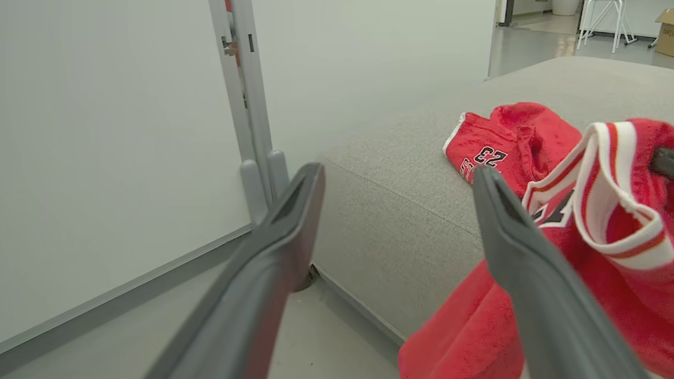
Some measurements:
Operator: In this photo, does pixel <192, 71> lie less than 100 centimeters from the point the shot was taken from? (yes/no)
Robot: yes
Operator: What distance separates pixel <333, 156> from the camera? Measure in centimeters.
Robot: 63.0 centimeters
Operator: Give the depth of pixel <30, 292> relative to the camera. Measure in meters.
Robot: 0.682 meters
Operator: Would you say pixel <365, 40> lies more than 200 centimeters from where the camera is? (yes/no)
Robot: no
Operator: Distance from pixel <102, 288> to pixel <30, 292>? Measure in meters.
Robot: 0.110 meters
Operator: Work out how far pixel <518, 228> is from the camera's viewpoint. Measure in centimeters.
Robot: 7.8 centimeters
